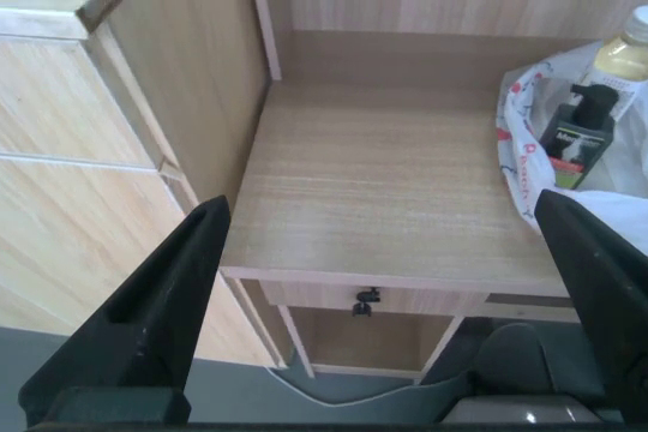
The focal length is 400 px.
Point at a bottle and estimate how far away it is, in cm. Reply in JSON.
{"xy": [577, 137], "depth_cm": 43.7}
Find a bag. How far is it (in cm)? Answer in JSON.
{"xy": [641, 205], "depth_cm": 37.8}
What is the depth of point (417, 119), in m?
0.58
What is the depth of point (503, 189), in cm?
50.6
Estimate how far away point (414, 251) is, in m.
0.46
